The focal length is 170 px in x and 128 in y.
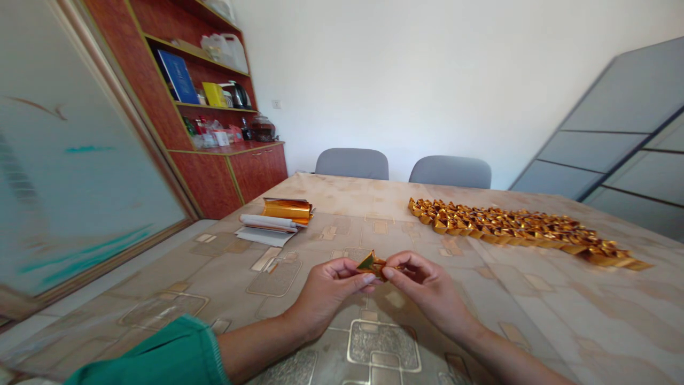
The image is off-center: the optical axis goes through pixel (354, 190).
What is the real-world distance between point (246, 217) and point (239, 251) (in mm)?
93

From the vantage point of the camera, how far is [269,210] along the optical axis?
472 millimetres

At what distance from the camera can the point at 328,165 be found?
0.923m

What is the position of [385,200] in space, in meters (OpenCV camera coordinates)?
(0.115, 0.049, 0.632)

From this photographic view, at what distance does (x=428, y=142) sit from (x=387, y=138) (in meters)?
0.376

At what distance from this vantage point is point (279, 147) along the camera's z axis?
69.22 inches

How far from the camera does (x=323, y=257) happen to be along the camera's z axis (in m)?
0.352

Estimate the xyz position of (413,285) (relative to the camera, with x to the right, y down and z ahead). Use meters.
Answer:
(0.071, 0.154, 0.204)

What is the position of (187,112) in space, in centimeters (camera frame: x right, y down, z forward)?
(-112.5, -69.5, 112.6)

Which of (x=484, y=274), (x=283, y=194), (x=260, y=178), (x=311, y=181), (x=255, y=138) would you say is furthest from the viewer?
(x=255, y=138)

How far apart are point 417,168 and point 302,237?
725mm

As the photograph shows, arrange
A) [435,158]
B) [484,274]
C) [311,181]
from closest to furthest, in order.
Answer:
[484,274], [311,181], [435,158]

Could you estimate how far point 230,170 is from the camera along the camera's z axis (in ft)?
3.822

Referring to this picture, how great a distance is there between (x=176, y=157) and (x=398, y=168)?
1.693m

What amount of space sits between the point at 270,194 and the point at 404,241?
50.6cm

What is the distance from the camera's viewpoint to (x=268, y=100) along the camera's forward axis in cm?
157.2

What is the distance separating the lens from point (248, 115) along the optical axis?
62.68 inches

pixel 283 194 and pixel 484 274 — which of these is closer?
pixel 484 274

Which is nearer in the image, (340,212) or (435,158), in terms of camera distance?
(340,212)

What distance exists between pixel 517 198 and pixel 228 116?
211.4 cm

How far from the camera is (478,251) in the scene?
0.401m

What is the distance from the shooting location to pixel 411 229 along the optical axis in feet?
1.524

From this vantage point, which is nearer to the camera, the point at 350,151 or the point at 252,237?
the point at 252,237
